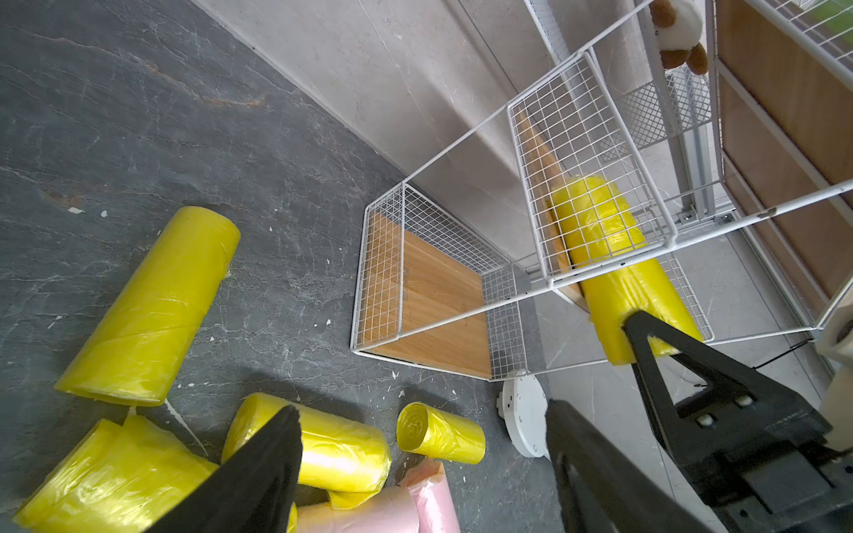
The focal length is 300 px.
With the gripper as reference, the shelf-side yellow roll at column 344, row 467 sits to the left.
The along-axis distance from the fingertips to the pink roll at column 424, row 480 works out to 12.4 centimeters.
In the gripper's frame, the pink roll at column 424, row 480 sits relative to its pointing line, up or down, at 26.3 centimeters down.
